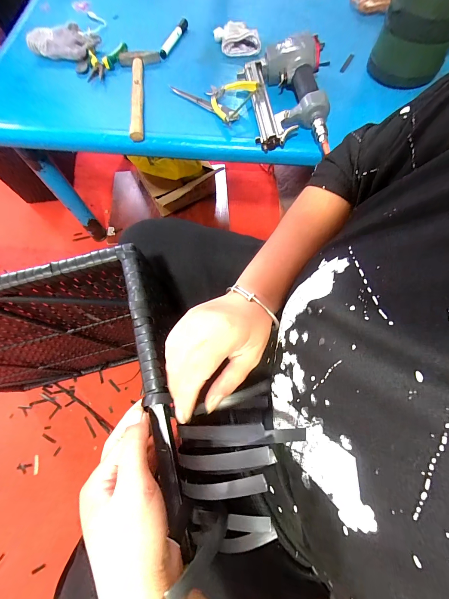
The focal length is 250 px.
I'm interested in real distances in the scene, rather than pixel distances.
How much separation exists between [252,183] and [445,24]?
2.410 feet

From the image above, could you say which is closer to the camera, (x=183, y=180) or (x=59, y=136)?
(x=59, y=136)

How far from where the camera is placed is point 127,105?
534 millimetres

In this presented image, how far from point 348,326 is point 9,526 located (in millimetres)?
1095

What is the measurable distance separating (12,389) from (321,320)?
96.3 centimetres

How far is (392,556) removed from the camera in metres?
0.119

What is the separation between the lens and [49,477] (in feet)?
2.468

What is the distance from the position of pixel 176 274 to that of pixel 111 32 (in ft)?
2.513

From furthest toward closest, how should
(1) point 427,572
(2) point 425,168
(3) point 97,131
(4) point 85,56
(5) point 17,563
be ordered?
(5) point 17,563, (4) point 85,56, (3) point 97,131, (2) point 425,168, (1) point 427,572

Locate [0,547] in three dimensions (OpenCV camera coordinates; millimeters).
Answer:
(-636, 704, 699)

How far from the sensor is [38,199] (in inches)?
43.57

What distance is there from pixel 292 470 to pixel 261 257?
0.657 feet

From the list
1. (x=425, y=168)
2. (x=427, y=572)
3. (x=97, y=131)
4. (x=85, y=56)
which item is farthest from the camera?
(x=85, y=56)

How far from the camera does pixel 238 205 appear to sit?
1075mm

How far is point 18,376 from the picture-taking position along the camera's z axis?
0.690m

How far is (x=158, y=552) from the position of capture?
0.153 metres

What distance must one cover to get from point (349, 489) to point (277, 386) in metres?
0.093

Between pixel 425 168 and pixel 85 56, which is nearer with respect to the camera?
pixel 425 168

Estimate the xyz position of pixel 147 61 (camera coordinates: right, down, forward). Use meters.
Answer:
(-0.185, -0.573, 0.592)

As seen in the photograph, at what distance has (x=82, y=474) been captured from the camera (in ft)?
2.461

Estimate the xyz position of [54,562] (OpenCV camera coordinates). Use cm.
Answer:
(-46.6, 72.0, 67.3)

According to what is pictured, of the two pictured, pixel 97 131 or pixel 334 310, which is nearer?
pixel 334 310

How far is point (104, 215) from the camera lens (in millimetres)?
1093
